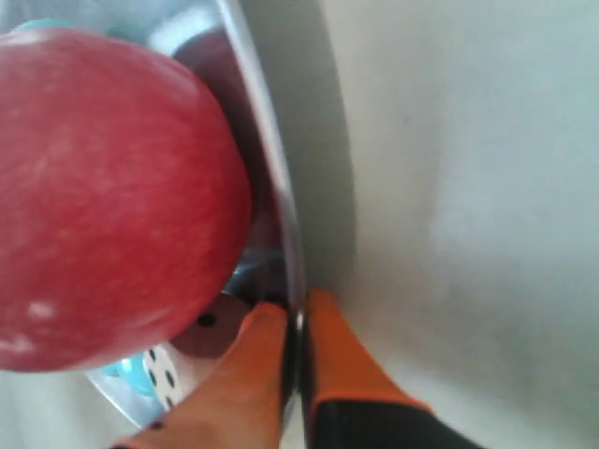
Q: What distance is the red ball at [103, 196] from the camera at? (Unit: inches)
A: Roughly 3.4 inches.
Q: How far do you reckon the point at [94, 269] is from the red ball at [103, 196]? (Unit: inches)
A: Roughly 0.5 inches.
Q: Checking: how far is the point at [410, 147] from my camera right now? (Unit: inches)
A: Roughly 4.3 inches.
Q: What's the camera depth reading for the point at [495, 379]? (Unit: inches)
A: Roughly 4.2 inches.
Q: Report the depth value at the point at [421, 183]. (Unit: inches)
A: Roughly 4.3 inches.
